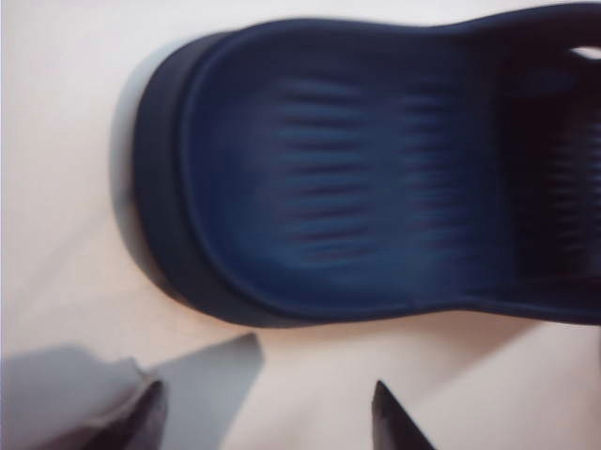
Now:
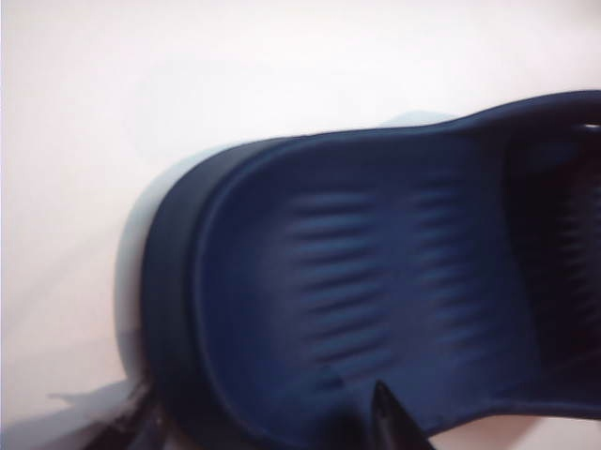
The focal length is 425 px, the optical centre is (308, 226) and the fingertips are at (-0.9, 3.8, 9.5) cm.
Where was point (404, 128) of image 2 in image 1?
[394, 26]
